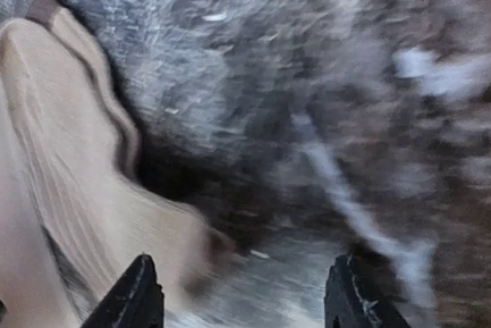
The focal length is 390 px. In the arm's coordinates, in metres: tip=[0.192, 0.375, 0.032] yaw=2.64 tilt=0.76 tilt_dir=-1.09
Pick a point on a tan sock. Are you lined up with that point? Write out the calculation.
Tan sock: pixel (104, 219)
Going straight down, the gripper lands at: (304, 220)
Error right in the picture ≈ -0.072 m
Error up in the picture ≈ -0.017 m
Picture right, in the arm's axes = (cos(yaw), sin(yaw)) = (cos(2.64), sin(2.64)) = (-0.877, 0.481)
Picture up, in the arm's axes = (-sin(yaw), cos(yaw)) = (-0.481, -0.877)
Move = error right × picture right + error up × picture up = -0.072 × (-0.877, 0.481) + (-0.017) × (-0.481, -0.877) = (0.071, -0.020) m
New position = tip + move = (0.192, 0.375) + (0.071, -0.020) = (0.263, 0.355) m
Distance to move = √(0.071² + (-0.020)²) = 0.074 m
Lined up (within 0.02 m)? 0.074 ≥ 0.02, so no
